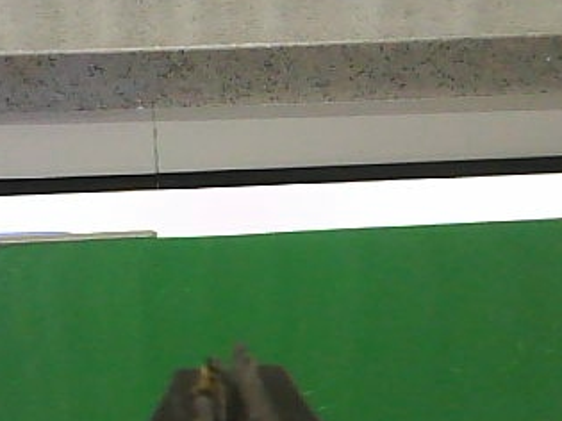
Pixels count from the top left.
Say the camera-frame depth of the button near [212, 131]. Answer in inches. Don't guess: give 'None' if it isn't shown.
None
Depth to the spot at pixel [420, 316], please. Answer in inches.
12.9 inches.
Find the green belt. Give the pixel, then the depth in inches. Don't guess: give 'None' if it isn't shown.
[364, 354], 12.1 inches
